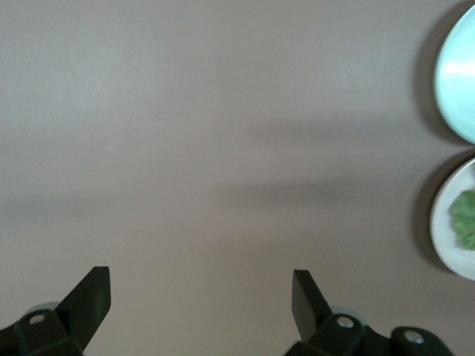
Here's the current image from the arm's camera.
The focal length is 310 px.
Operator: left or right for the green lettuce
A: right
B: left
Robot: A
